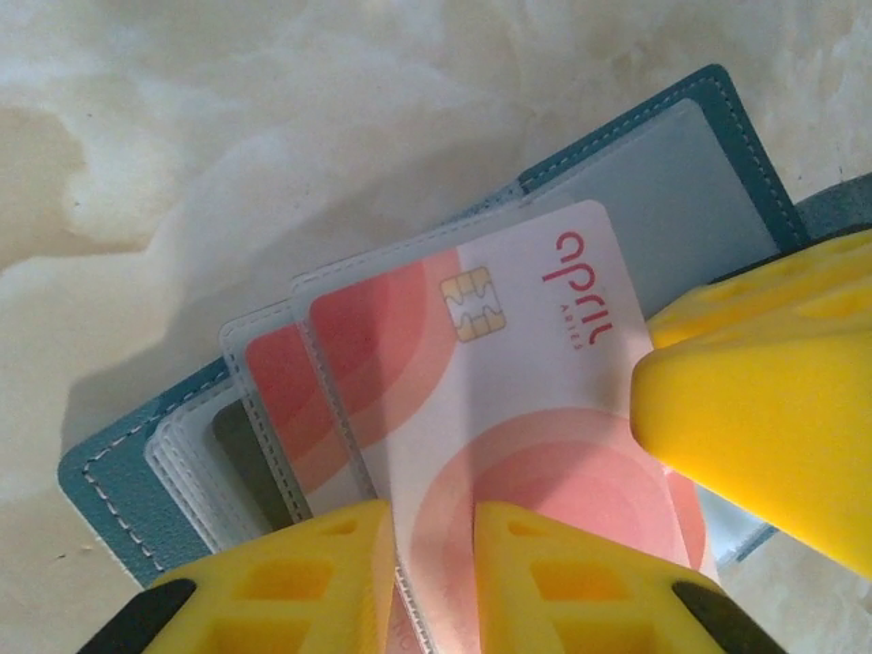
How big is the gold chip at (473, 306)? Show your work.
True span ~ 1.1 cm
Edges: (462, 273), (483, 335)
Span in the image = sqrt((483 - 462)**2 + (335 - 273)**2) = 65 px
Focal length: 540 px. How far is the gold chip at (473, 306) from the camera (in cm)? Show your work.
Distance from the camera = focal length * true span / span in the image = 540 * 1.1 / 65 = 9.1 cm
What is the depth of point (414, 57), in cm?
11.6
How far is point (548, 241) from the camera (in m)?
0.09
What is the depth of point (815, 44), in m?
0.20
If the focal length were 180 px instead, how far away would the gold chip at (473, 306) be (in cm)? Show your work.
Distance from the camera = focal length * true span / span in the image = 180 * 1.1 / 65 = 3.0 cm
